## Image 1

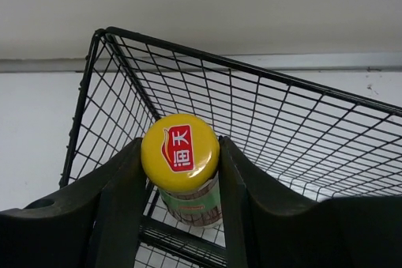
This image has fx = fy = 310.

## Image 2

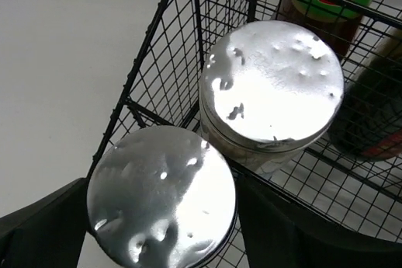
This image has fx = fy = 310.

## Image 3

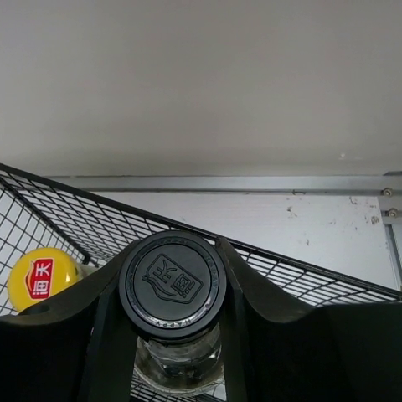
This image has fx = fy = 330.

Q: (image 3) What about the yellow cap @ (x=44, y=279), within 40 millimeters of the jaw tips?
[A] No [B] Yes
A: A
